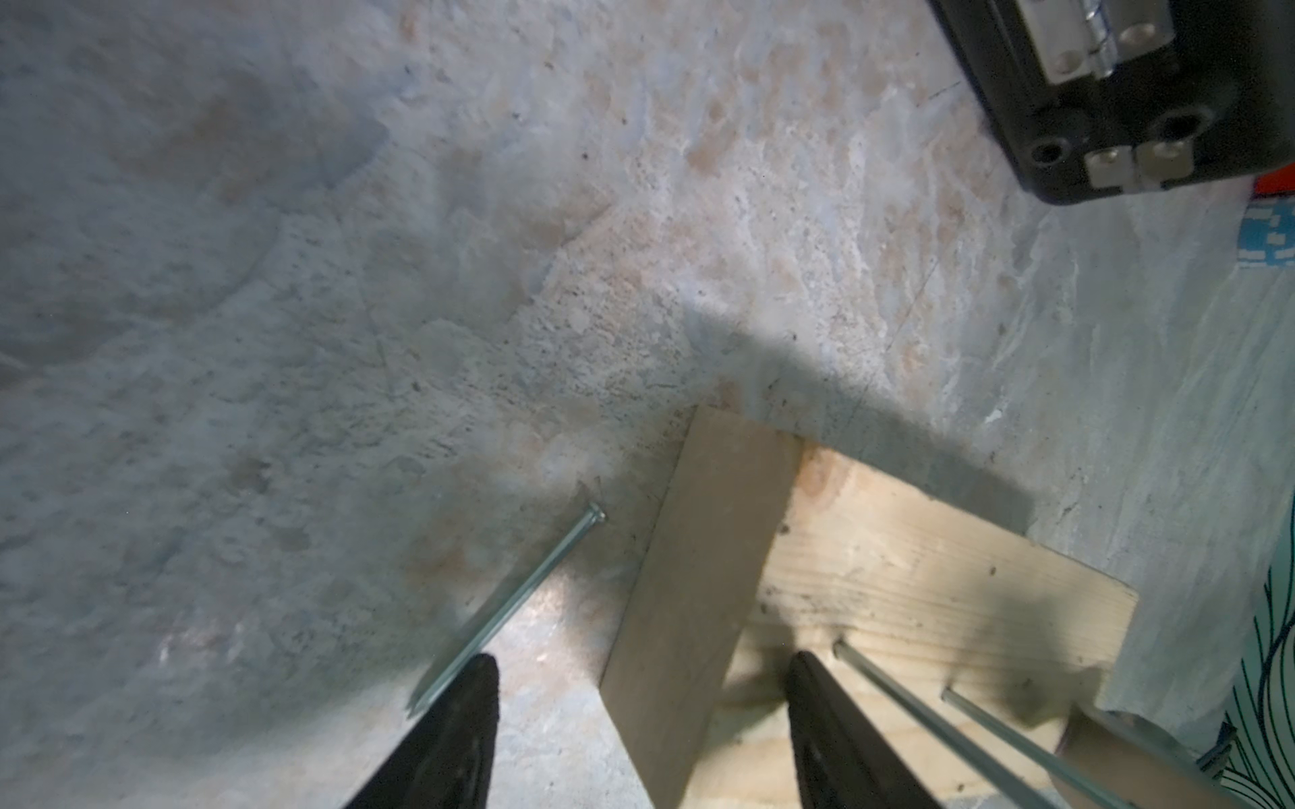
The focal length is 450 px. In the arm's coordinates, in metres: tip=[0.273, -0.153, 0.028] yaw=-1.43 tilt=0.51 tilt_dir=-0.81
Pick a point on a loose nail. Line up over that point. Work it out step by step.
Loose nail: at (514, 602)
Spot straight below the gripper: (603, 608)
Gap right in the picture ~ -0.021 m
Gap up in the picture ~ 0.007 m
Picture right, in the arm's axes = (cos(yaw), sin(yaw)) = (cos(-1.43), sin(-1.43)) = (0.140, -0.990)
Picture up, in the arm's axes = (-sin(yaw), cos(yaw)) = (0.990, 0.140)
Move = gap right * picture right + gap up * picture up = -0.021 * (0.140, -0.990) + 0.007 * (0.990, 0.140) = (0.004, 0.022) m
New position = tip + move = (0.273, -0.153) + (0.004, 0.022) = (0.277, -0.131) m
Length of the move = sqrt(0.004**2 + 0.022**2) = 0.022 m
Lined up before the move (within 0.02 m)? 0.022 >= 0.02, so no
